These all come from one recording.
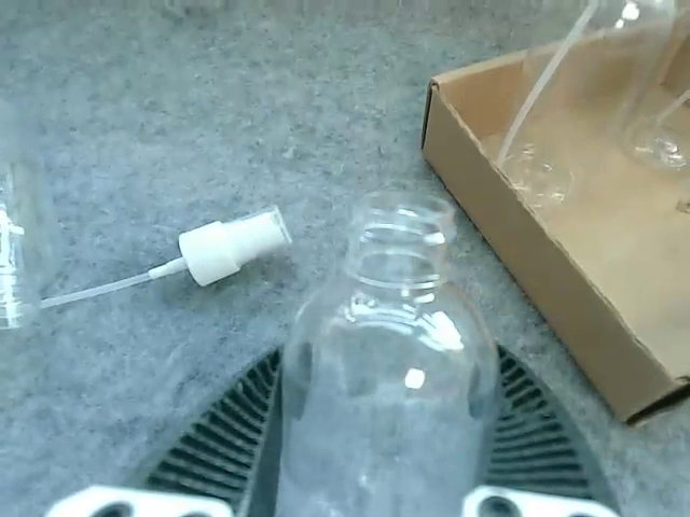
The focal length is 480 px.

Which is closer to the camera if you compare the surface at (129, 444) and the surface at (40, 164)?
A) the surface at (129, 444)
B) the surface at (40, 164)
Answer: A)
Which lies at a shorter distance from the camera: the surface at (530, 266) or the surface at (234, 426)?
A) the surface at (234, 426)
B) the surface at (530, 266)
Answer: A)
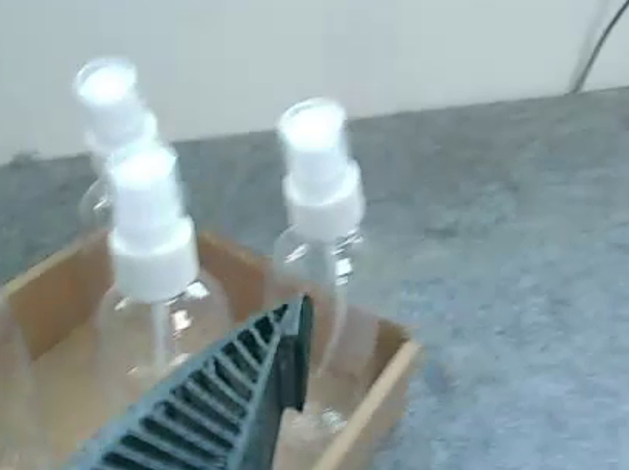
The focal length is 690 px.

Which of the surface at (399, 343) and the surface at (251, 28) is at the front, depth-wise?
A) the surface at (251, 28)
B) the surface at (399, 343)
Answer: B)
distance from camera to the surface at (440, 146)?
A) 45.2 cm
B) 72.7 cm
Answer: A)
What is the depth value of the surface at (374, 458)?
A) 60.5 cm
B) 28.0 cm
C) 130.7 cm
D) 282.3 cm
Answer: B)
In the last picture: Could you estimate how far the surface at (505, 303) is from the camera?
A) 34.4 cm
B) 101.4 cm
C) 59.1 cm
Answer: A)
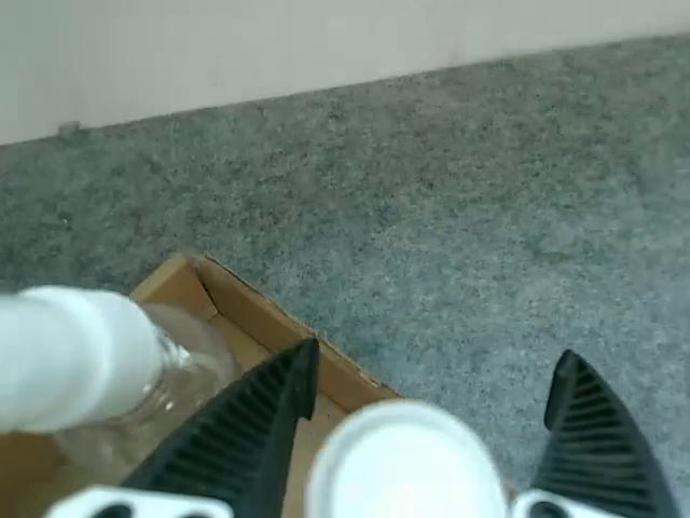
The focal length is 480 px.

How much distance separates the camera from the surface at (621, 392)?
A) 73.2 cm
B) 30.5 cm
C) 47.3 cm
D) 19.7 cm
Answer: D)
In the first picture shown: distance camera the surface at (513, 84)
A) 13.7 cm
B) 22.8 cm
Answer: B)
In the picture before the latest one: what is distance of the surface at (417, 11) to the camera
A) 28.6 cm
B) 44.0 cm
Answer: B)
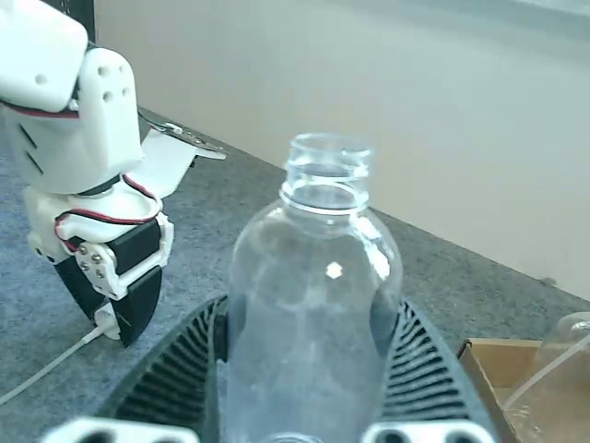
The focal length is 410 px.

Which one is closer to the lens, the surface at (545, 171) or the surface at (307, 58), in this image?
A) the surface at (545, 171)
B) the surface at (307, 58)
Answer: A)
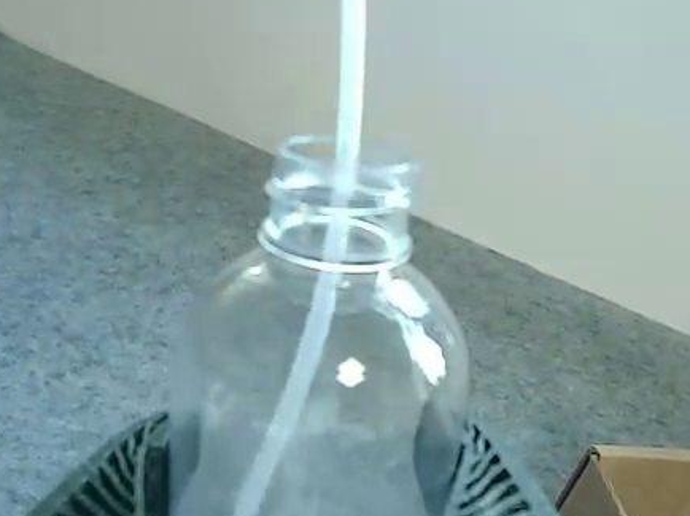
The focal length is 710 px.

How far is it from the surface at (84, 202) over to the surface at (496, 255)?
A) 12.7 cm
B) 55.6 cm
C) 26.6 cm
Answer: C)
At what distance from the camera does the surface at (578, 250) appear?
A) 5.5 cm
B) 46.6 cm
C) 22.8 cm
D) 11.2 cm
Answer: B)
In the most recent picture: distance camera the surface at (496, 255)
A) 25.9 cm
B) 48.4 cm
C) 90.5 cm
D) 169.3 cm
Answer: B)
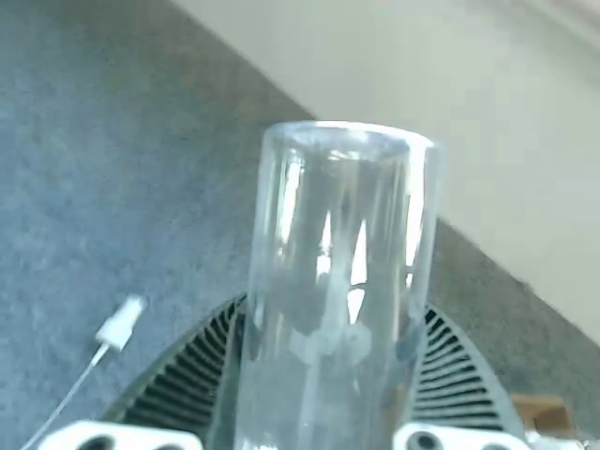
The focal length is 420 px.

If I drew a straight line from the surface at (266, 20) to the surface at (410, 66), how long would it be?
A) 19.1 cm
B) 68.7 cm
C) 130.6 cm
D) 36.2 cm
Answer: A)
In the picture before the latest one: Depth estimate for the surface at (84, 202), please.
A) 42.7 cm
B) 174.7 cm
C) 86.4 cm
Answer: A)
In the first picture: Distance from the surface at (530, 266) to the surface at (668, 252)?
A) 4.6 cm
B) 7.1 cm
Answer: B)
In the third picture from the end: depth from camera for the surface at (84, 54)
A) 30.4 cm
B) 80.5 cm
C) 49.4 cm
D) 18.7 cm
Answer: D)
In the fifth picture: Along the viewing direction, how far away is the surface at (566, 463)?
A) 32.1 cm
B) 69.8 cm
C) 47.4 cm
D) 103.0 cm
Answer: A)
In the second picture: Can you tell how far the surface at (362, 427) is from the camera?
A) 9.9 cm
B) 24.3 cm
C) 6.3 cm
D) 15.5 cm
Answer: B)
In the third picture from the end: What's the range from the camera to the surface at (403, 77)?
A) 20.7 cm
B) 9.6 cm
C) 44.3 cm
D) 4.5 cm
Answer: C)
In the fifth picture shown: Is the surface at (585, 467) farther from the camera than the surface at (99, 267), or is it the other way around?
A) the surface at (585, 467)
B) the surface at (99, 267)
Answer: B)
